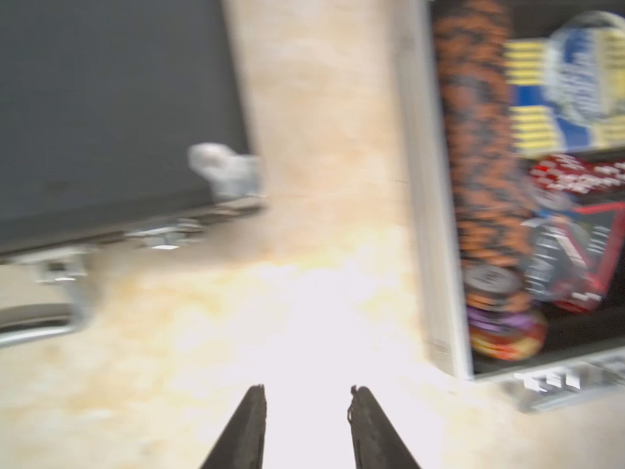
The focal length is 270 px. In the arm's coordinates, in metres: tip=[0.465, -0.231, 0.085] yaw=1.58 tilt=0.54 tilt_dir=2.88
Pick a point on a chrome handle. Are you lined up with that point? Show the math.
Chrome handle: at (17, 324)
Spot straight below the gripper: (277, 328)
Gap right in the picture ≈ -0.138 m
Gap up in the picture ≈ 0.008 m
Picture right, in the arm's axes = (cos(yaw), sin(yaw)) = (cos(1.58), sin(1.58)) = (-0.009, 1.000)
Picture up, in the arm's axes = (-sin(yaw), cos(yaw)) = (-1.000, -0.009)
Move = gap right × picture right + gap up × picture up = -0.138 × (-0.009, 1.000) + 0.008 × (-1.000, -0.009) = (-0.007, -0.138) m
Target = tip + move = (0.465, -0.231) + (-0.007, -0.138) = (0.458, -0.369) m
Length of the move = √((-0.007)² + (-0.138)²) = 0.138 m
Lined up (within 0.02 m)? 0.138 ≥ 0.02, so no
